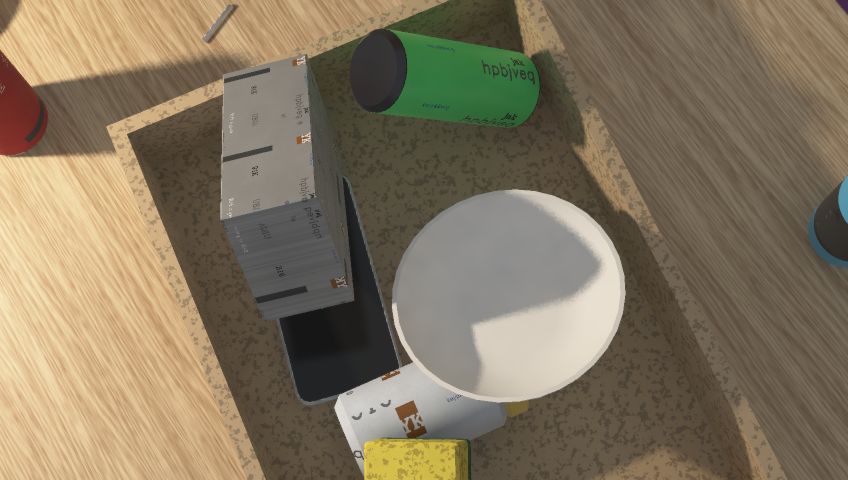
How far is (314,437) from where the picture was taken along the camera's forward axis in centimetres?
84.2

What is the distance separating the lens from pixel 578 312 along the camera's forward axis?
793 millimetres

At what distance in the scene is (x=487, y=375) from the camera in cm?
78.1

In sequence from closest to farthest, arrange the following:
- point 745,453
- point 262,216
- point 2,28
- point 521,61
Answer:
point 262,216
point 745,453
point 521,61
point 2,28

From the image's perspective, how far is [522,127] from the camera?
89.8cm

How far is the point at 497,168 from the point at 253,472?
0.278 metres

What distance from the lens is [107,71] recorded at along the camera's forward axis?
0.920 m

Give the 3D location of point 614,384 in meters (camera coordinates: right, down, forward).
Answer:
(0.129, 0.098, 0.847)

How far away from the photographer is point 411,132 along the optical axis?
89.9 cm

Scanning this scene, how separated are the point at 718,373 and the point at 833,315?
0.134m

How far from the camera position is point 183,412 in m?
0.851

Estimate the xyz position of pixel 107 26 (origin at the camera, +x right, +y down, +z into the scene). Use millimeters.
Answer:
(-235, -159, 929)

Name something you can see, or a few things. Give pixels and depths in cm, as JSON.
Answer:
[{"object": "bowl", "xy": [508, 296], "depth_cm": 80.9}]

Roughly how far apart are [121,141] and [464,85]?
0.751 feet

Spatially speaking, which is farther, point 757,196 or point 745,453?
point 757,196

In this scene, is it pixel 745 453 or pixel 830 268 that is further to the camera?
pixel 830 268

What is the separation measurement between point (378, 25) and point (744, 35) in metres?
0.276

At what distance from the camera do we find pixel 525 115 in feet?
2.823
